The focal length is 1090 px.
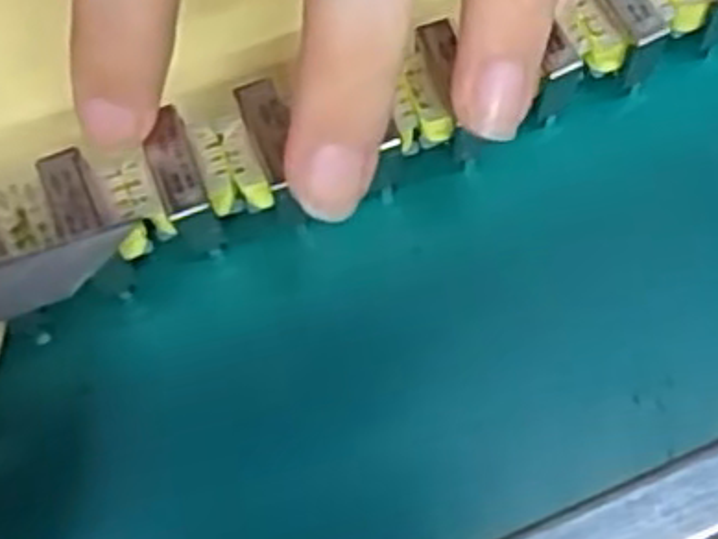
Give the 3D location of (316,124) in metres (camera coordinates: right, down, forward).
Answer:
(-0.006, -0.020, 0.153)

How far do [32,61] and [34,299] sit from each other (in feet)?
0.202

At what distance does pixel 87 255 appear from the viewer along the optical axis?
0.172 m

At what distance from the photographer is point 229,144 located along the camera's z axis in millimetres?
185

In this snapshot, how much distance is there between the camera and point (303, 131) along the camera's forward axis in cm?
15.4

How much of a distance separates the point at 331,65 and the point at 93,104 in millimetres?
44

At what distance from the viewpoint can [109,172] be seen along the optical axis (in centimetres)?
18.5

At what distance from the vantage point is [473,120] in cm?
15.8

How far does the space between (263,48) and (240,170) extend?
3.5 centimetres

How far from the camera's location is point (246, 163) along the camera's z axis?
0.184 meters

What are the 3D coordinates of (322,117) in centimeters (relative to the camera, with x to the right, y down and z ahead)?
(-0.5, -2.1, 15.2)

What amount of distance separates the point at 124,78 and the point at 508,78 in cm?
5.9

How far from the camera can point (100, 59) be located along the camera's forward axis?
0.168 meters

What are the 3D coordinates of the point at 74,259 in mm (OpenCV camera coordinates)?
(-43, -2, 172)

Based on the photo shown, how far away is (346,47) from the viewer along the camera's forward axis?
0.148 meters

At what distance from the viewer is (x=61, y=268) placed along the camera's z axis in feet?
0.560
